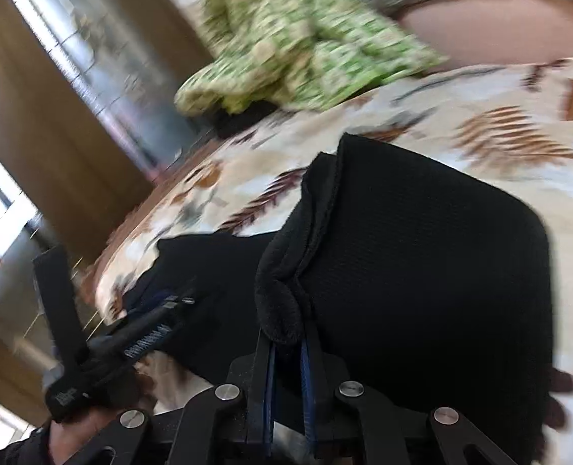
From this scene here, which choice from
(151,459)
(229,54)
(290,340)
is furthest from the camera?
(229,54)

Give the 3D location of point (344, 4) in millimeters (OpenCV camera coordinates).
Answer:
(126, -503, 539)

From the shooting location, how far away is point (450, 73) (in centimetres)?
45.5

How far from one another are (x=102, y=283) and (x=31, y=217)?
69.1 cm

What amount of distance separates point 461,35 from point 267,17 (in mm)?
393

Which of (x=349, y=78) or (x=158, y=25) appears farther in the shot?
(x=158, y=25)

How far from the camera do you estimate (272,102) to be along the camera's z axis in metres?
0.758

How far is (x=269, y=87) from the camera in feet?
2.289

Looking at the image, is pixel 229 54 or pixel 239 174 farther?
pixel 229 54

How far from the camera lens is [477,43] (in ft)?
1.444

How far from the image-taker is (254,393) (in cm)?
8.1

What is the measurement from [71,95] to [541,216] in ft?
4.330

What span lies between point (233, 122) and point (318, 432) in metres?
0.834

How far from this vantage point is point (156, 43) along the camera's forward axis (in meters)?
1.077

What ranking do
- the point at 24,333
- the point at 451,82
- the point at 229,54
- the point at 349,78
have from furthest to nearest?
the point at 24,333 → the point at 229,54 → the point at 349,78 → the point at 451,82

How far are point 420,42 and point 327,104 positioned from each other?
26.0cm

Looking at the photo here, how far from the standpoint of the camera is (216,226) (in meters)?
0.418

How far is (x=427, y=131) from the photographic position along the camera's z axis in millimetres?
345

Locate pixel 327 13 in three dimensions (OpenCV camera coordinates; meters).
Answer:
(0.088, -0.481, 0.553)

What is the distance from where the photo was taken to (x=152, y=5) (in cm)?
101.0

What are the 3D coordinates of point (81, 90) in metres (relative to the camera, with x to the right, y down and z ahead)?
(-0.786, -0.564, 0.919)

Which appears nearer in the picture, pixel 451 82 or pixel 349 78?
pixel 451 82

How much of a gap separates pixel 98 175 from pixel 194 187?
705 mm
